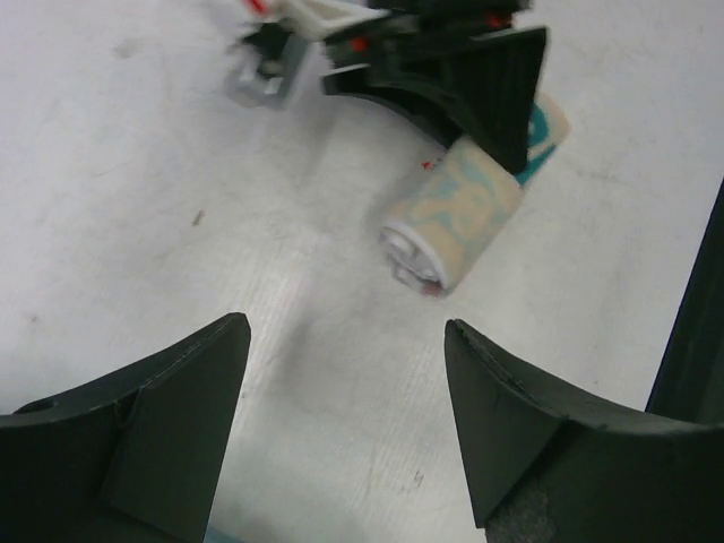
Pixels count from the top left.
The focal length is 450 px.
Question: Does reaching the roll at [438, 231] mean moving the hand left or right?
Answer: right

